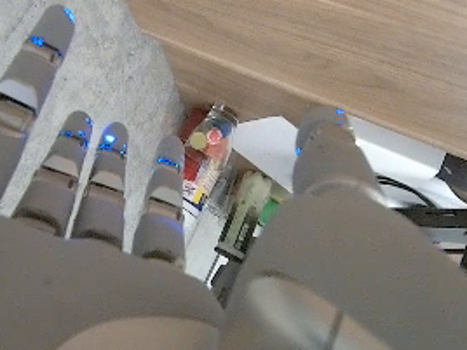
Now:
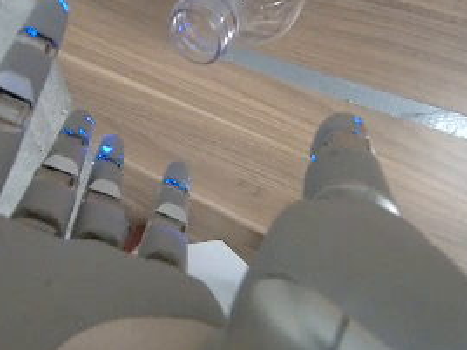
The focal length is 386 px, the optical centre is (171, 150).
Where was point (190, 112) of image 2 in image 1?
out of view
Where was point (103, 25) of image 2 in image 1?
out of view
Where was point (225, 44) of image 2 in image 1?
out of view
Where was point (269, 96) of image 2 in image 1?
out of view
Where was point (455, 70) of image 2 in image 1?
out of view
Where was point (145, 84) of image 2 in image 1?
out of view
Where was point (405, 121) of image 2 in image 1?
out of view
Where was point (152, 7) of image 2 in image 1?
out of view
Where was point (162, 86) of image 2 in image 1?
out of view
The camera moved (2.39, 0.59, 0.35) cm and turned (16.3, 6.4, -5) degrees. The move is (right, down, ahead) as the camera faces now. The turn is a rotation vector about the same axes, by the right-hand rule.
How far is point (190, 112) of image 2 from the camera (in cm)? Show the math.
Same point in image 1: out of view, so can't triangulate
Depth ≈ 41.4 cm
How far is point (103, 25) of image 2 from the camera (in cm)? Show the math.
Same point in image 1: out of view, so can't triangulate
Depth ≈ 39.5 cm
